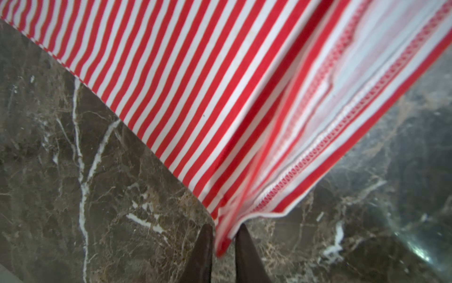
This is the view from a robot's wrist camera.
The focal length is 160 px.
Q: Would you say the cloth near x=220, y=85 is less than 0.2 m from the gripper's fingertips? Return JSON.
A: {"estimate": true}
